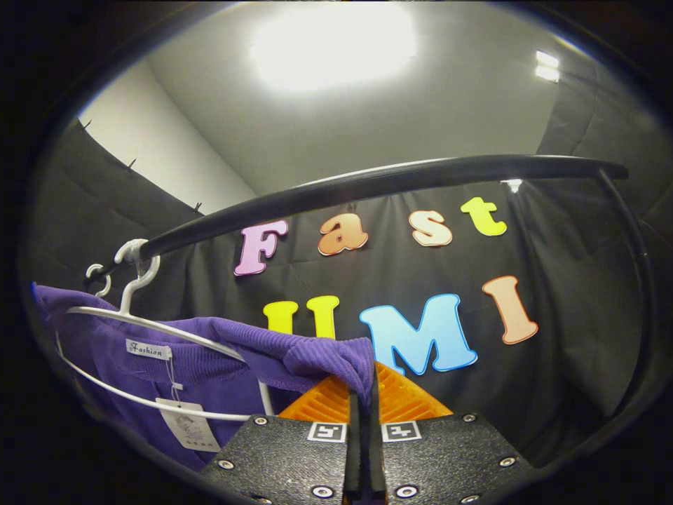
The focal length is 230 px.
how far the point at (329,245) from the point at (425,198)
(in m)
about 0.556 meters
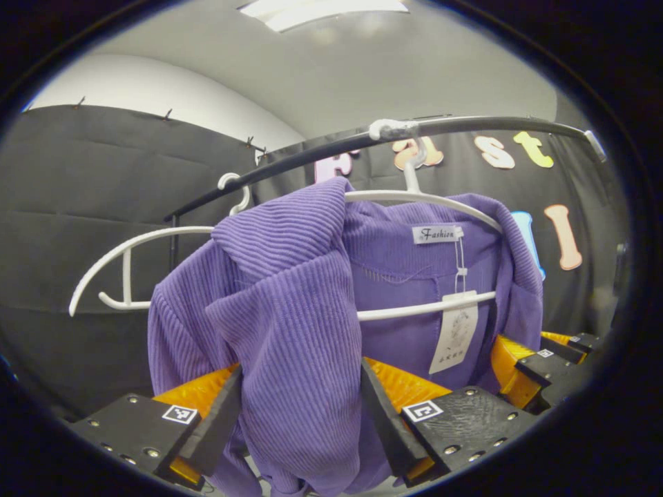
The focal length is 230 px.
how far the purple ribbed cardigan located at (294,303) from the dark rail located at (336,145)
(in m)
about 0.185 meters
